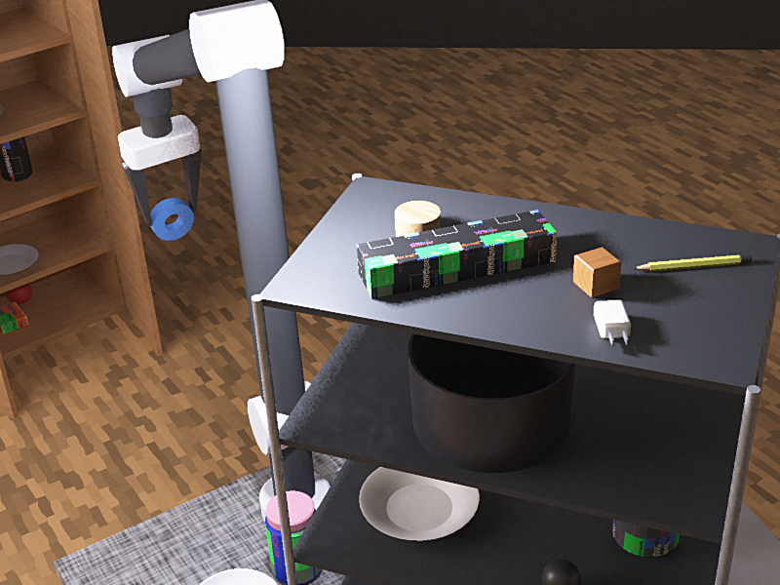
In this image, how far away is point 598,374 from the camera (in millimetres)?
1295

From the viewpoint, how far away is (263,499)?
1622 mm

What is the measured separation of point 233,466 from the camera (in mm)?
2652

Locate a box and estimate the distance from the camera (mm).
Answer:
(455, 253), 1122 mm

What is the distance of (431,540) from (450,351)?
228 millimetres

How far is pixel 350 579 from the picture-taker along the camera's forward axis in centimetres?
152.7

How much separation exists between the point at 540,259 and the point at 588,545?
1.201 ft

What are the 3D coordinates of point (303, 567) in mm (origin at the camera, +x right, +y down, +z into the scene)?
(-111, 356, 1515)

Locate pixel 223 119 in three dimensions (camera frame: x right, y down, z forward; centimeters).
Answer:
(-18.7, -19.5, 131.9)

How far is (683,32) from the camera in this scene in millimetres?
4508

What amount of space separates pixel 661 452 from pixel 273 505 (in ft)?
1.771

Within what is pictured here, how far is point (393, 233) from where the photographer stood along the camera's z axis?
1222mm

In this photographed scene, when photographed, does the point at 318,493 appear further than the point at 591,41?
No

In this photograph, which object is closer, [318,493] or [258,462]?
[318,493]

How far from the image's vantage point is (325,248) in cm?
120.3

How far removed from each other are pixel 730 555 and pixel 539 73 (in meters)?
3.493

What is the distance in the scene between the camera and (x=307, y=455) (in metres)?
1.577
